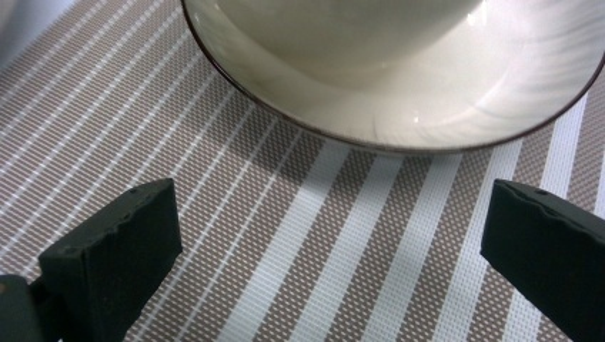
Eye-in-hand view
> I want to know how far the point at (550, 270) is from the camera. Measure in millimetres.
67 mm.
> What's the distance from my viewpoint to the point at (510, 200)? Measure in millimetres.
74 mm.
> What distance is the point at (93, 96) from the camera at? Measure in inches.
5.6 in.
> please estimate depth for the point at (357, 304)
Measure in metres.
0.114 m.
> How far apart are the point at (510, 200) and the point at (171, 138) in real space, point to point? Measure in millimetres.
125 mm.
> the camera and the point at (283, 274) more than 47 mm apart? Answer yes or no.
Yes.
